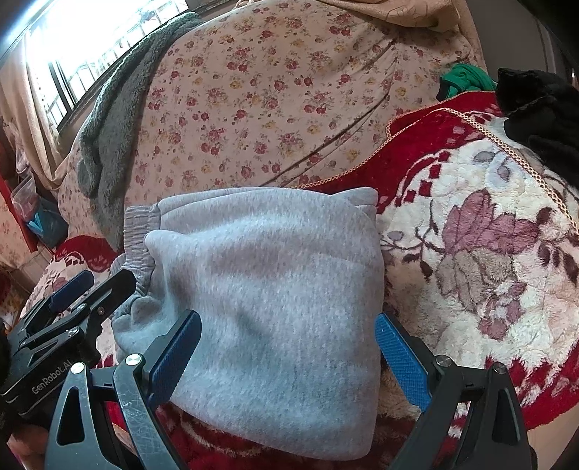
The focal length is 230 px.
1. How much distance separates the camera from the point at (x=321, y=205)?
It's roughly 19.2 centimetres from the lens.
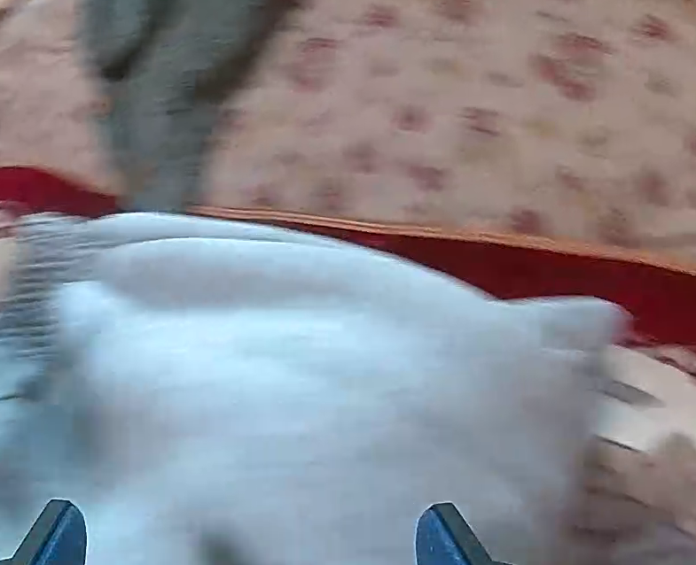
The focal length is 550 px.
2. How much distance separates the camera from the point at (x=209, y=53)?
It's roughly 52.7 centimetres from the lens.
